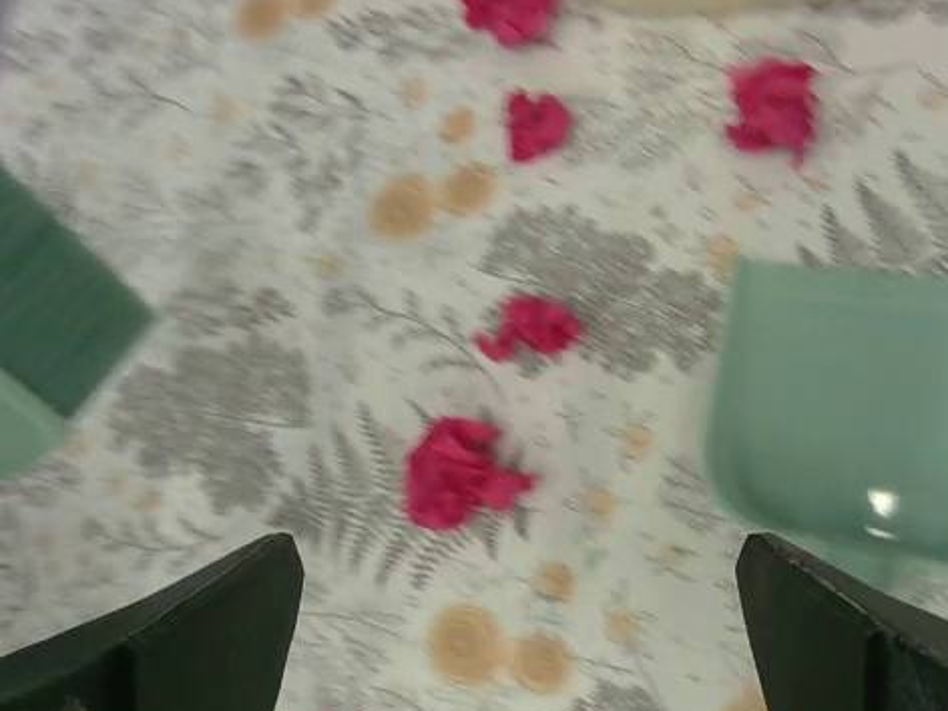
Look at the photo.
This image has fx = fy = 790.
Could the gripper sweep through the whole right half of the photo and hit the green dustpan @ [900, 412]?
yes
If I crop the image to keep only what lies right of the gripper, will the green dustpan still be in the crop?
yes
